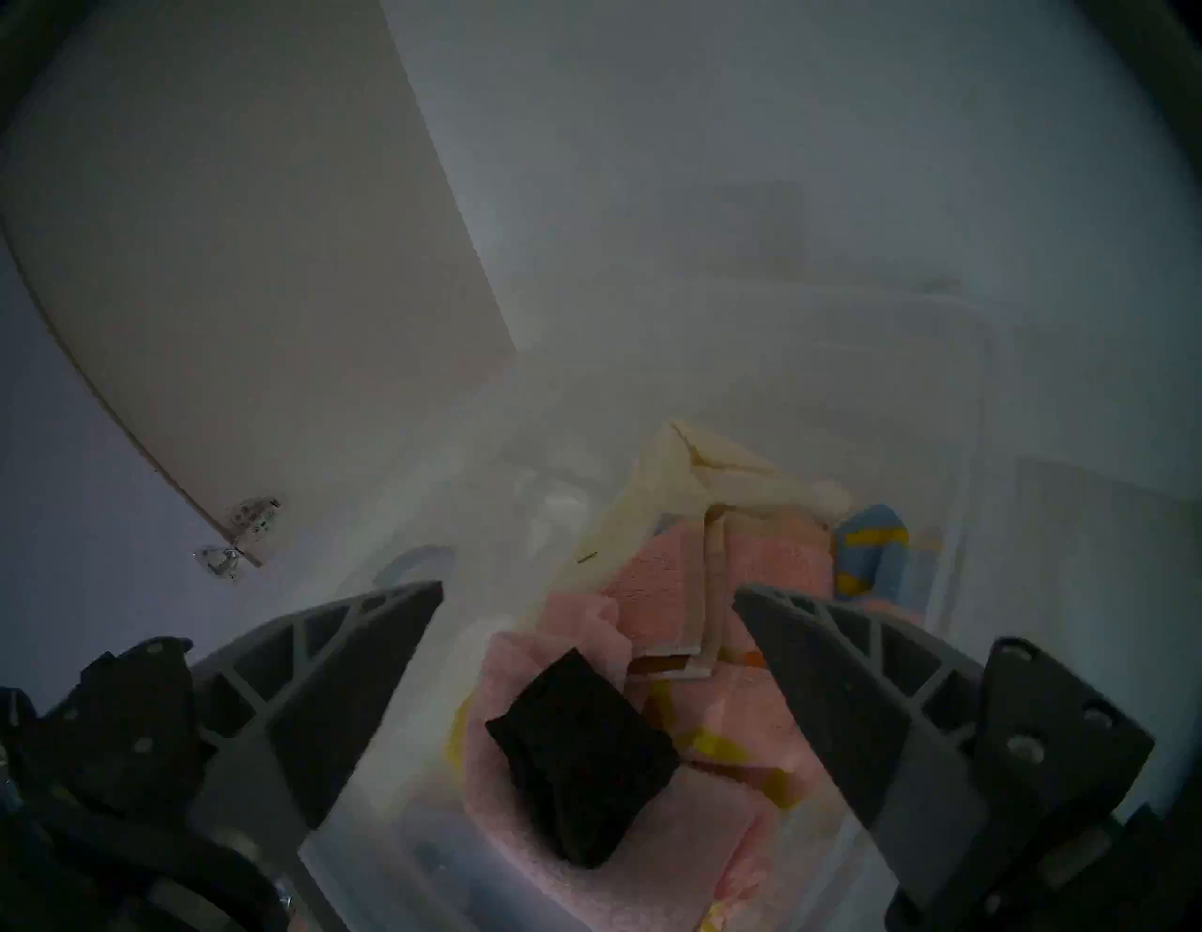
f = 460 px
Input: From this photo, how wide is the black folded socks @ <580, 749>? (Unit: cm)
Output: Somewhere near 8.9cm.
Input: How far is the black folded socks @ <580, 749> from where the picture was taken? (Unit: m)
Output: About 0.225m.
